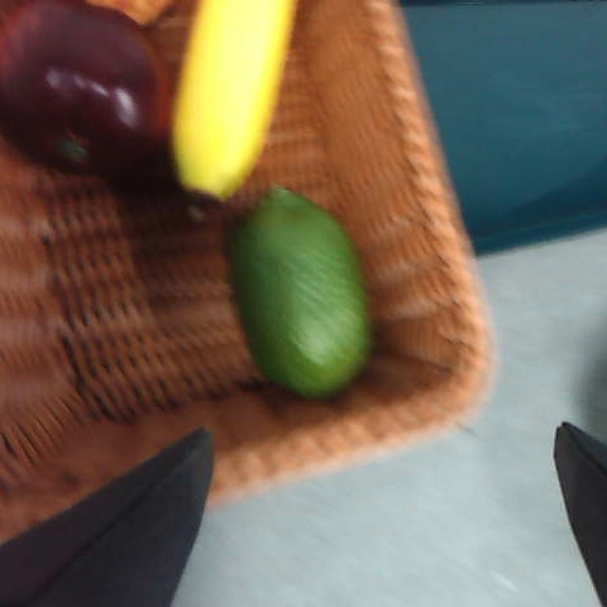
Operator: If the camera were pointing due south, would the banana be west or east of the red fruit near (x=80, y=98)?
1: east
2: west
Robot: 2
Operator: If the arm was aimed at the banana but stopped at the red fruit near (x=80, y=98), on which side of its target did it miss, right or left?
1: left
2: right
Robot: 1
